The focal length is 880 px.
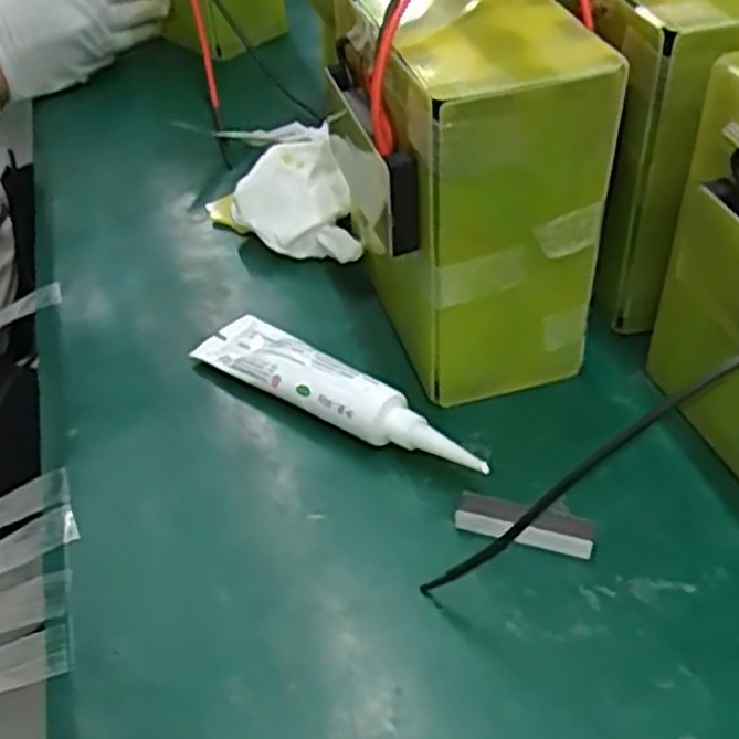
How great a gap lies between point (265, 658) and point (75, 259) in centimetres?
26.6

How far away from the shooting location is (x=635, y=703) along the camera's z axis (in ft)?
0.957

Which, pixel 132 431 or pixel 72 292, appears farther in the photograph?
pixel 72 292

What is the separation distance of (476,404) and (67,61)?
423 millimetres

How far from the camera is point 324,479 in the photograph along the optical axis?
0.373 meters

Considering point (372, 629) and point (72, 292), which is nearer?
point (372, 629)

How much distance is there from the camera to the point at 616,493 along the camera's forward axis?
14.08 inches

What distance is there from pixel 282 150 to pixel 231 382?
15.1 centimetres

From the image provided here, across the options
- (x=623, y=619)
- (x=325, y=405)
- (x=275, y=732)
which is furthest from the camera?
(x=325, y=405)

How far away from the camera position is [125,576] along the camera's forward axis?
33.4cm

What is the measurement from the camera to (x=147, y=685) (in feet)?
0.989

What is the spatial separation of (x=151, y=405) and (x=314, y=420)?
0.077m

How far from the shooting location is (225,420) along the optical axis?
39.8cm

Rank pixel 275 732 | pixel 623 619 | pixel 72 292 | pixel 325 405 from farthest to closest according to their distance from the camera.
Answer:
pixel 72 292 → pixel 325 405 → pixel 623 619 → pixel 275 732

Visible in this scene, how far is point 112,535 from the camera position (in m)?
0.350

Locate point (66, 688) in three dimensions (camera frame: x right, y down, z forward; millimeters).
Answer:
(-105, 111, 300)

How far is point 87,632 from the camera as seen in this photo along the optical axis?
1.035 feet

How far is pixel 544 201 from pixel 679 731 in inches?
7.54

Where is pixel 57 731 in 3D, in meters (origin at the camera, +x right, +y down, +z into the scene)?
(-0.105, 0.122, 0.290)

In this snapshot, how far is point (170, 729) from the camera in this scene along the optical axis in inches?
11.37

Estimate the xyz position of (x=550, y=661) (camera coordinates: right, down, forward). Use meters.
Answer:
(0.062, 0.101, 0.305)

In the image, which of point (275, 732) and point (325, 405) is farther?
point (325, 405)

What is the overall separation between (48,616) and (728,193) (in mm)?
287
